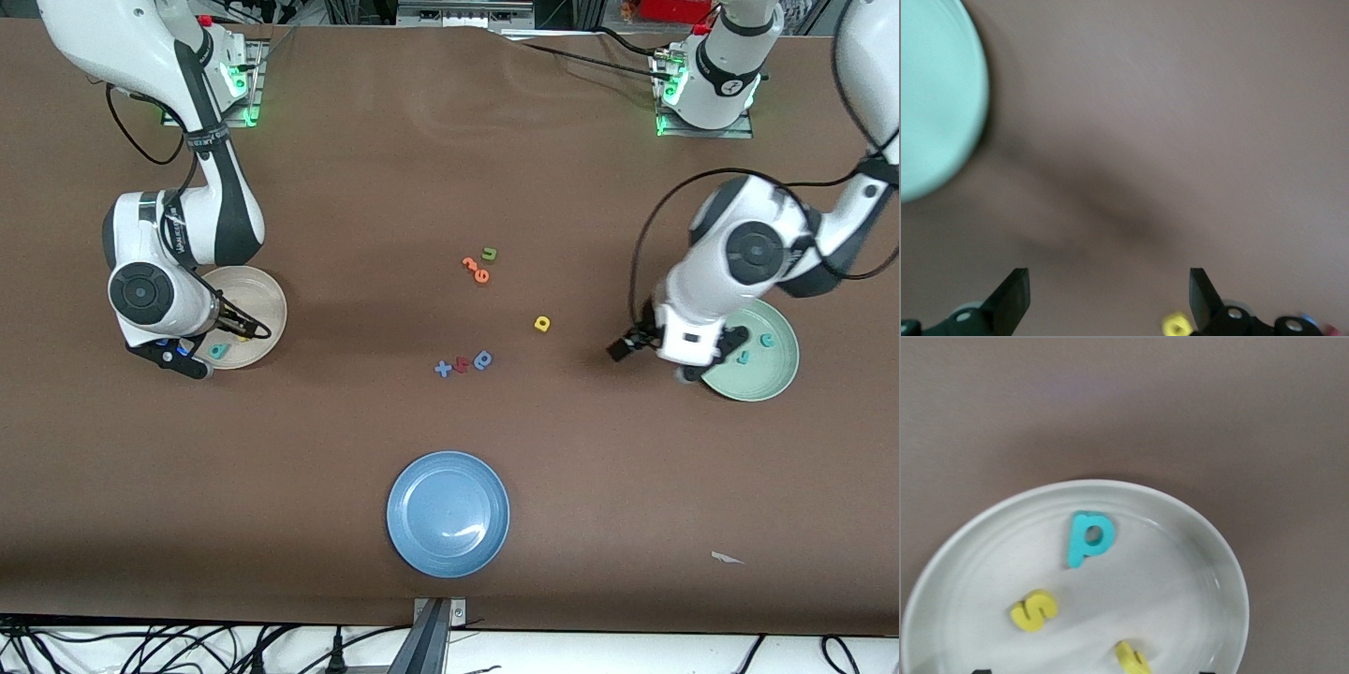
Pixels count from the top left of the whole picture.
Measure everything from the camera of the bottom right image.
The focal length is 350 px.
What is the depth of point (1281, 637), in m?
0.266
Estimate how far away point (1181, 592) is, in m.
0.227
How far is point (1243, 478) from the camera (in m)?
0.219
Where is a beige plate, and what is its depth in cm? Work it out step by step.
Pixel: (967, 580)
Endpoints: (902, 623), (1248, 623)
Apparent size = 1248 - 902 = 346 px
Real size ≈ 19.4 cm
Depth = focal length × real size / apparent size = 350 × 19.4 / 346 = 19.6 cm
